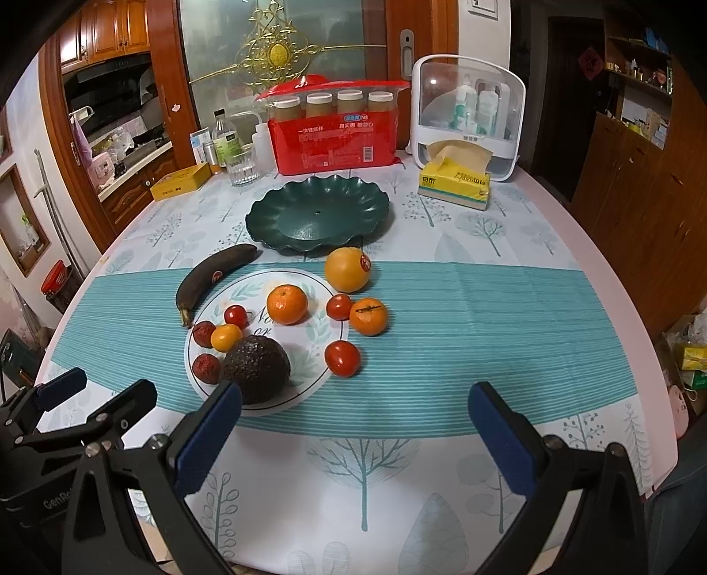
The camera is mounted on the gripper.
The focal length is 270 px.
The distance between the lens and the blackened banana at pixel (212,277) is 33.6 centimetres.
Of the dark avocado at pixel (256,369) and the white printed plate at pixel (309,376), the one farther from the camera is the white printed plate.
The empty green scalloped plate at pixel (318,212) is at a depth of 44.4 centimetres.
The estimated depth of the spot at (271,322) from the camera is 30.3 centimetres.
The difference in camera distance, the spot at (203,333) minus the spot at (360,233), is -11.2 centimetres.
